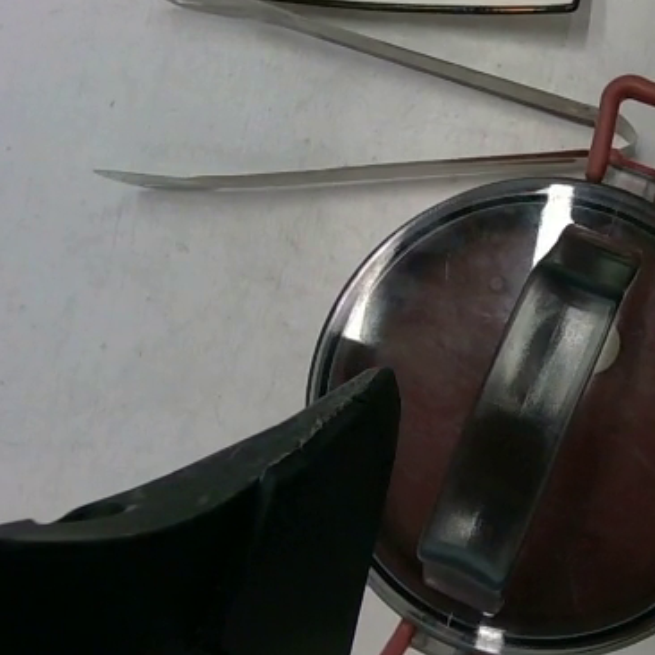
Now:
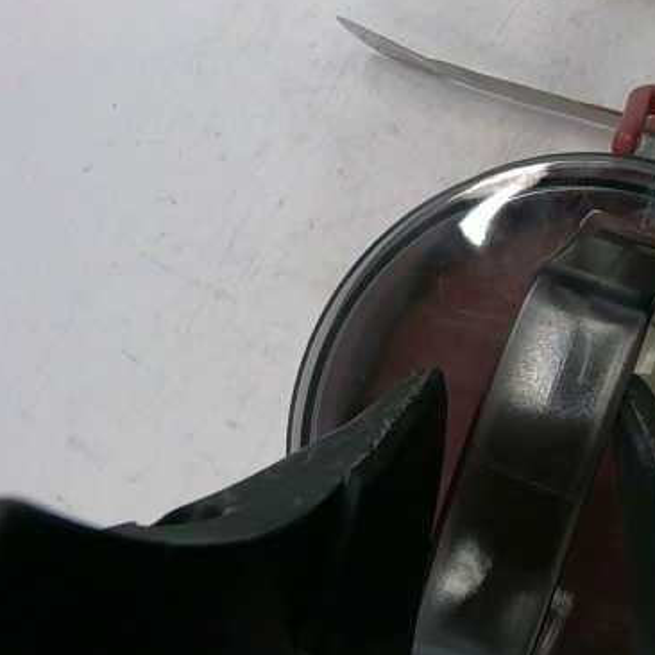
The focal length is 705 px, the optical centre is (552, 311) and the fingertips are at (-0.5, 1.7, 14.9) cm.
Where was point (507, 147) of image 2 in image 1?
[284, 227]
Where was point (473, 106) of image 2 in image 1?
[242, 204]
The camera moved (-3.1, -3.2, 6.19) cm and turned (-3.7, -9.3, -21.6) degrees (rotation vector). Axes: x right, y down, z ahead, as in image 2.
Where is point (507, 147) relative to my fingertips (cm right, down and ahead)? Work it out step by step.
Match in image 1: (284, 227)
Lens distortion: small
Without the rotation = (284, 227) rotated by (3.7, 9.3, 21.6) degrees = (459, 116)
Disparity in x = 459 - 507 = -48 px
Pixels from centre = 459 - 552 = -93 px
Depth = (focal length * move right - pixels from centre * move ahead) / disparity = (705 * (-3.1) - (-93) * 6.19) / (-48) = (-2185.5 - (-575.67)) / (-48) = -1609.83 / (-48) = 33.5 cm
Right of the camera = (x - centre x) * depth / focal length = (507 - 552) * 33.5 / 705 = -2.1 cm
Down from the camera = (y - centre y) * depth / focal length = (147 - 311) * 33.5 / 705 = -7.8 cm
Offset = (right, down, depth) - fingertips = (-2.1, -7.8, 33.5) - (-0.5, 1.7, 14.9) = (-1.6, -9.5, 18.6) cm
Between the fingers? no
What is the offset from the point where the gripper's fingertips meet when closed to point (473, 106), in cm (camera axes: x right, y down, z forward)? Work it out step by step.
Match in image 1: (242, 204)
Lens distortion: small
Without the rotation = (242, 204) rotated by (3.7, 9.3, 21.6) degrees = (430, 82)
Disparity in x = 430 - 473 = -43 px
Pixels from centre = 430 - 552 = -122 px
Depth = (focal length * move right - pixels from centre * move ahead) / disparity = (705 * (-3.1) - (-122) * 6.19) / (-43) = (-2185.5 - (-755.18)) / (-43) = -1430.32 / (-43) = 33.3 cm
Right of the camera = (x - centre x) * depth / focal length = (473 - 552) * 33.3 / 705 = -3.7 cm
Down from the camera = (y - centre y) * depth / focal length = (106 - 311) * 33.3 / 705 = -9.7 cm
Offset = (right, down, depth) - fingertips = (-3.7, -9.7, 33.3) - (-0.5, 1.7, 14.9) = (-3.2, -11.4, 18.4) cm
Between the fingers? no
